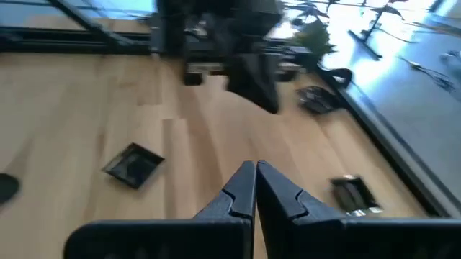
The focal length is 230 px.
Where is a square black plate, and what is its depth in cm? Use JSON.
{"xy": [135, 162], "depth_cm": 34.8}
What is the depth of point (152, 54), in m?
0.56
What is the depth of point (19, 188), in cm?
30.5
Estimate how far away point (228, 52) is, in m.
0.28
